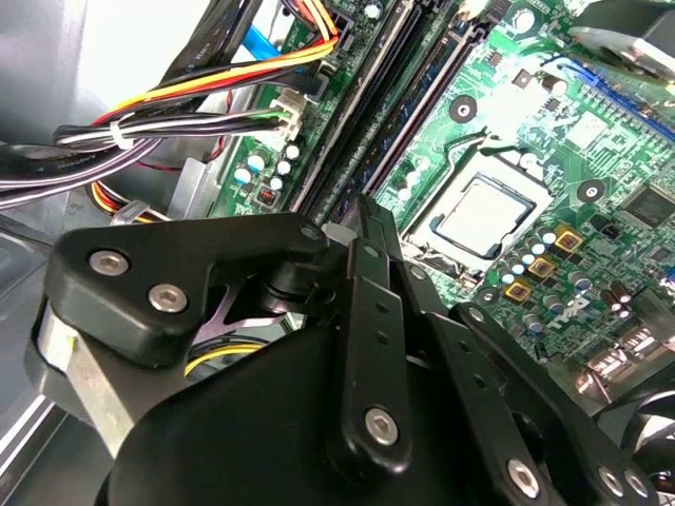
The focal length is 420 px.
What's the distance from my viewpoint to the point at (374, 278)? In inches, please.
The depth is 4.5 inches.
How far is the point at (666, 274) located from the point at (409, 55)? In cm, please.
It comes to 17.7 centimeters.
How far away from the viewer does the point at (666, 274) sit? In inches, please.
Roughly 8.5 inches.
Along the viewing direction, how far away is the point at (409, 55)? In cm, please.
Its depth is about 16.7 centimeters.
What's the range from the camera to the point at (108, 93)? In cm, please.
20.6 centimeters or so.
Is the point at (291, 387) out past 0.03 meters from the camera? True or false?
True
